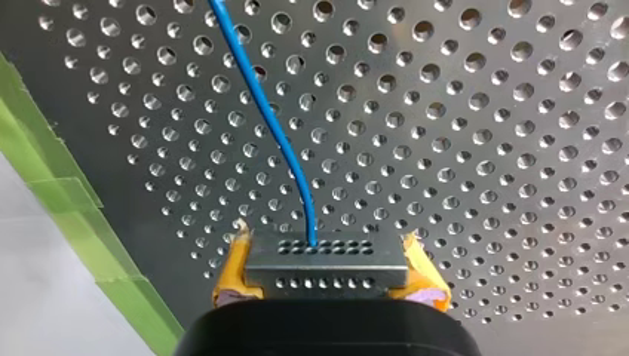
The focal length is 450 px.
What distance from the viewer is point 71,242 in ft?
1.02

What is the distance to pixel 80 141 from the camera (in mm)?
256

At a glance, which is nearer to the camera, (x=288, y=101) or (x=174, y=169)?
(x=288, y=101)

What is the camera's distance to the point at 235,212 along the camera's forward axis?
0.911 ft

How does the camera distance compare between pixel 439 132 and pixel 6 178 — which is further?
pixel 6 178

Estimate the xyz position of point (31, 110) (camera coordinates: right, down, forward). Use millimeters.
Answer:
(-157, -44, 247)

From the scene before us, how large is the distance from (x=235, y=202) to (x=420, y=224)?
113 millimetres

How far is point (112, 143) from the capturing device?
254mm

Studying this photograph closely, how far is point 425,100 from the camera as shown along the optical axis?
0.22m

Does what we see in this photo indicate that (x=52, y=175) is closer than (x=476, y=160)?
No

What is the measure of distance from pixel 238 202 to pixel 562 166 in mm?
181

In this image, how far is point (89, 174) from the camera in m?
0.27

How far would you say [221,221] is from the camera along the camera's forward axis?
0.28 m

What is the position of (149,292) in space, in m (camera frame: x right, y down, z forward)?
(-0.126, 0.077, 0.337)

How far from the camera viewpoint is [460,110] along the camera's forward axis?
22.0 cm

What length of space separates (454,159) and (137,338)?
1.005 ft

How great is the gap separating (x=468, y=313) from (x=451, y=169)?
0.423 feet
